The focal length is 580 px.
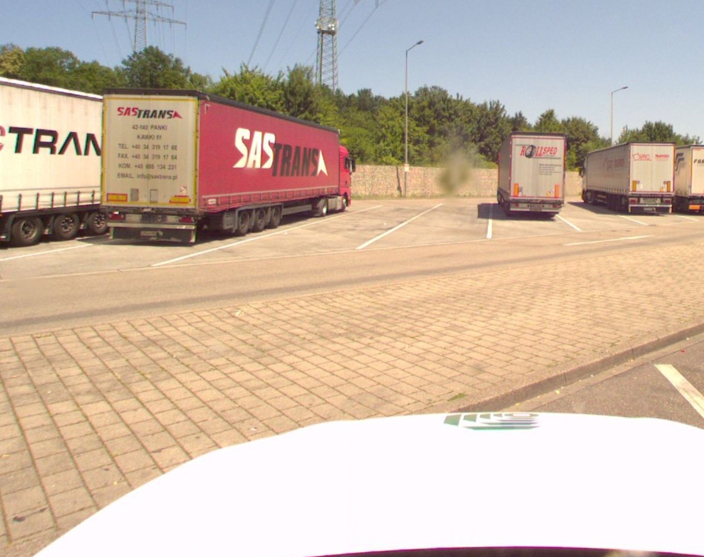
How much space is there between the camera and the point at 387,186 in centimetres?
4778

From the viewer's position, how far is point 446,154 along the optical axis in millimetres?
53891

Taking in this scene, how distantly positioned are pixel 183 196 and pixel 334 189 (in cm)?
1266

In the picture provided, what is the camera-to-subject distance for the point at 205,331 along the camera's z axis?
6.42m

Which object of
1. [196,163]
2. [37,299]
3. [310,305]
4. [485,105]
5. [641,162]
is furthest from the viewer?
[485,105]

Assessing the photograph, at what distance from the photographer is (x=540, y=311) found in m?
6.61

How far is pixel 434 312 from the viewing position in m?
6.92

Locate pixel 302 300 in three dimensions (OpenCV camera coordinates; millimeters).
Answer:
(-536, 246, 7738)

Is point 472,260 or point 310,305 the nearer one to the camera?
point 310,305

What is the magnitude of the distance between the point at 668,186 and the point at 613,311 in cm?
2646

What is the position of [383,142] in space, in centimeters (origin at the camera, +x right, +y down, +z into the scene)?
(290, -1157, 5036)

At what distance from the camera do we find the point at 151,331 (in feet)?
21.4

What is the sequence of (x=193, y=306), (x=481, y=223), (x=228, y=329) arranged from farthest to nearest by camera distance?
(x=481, y=223) → (x=193, y=306) → (x=228, y=329)

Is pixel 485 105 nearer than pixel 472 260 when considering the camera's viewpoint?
No

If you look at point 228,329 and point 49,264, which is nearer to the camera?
point 228,329

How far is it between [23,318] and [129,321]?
1.97 m

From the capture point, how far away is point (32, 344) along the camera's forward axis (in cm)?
621

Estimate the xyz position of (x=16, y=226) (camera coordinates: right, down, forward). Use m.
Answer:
(-7.90, -1.40, 16.51)

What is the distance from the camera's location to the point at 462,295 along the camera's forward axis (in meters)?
7.68

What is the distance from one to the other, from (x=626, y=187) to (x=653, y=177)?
154 centimetres

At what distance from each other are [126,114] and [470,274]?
11097 mm

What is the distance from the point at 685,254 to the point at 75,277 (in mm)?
11921

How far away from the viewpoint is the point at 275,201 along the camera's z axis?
69.9 feet
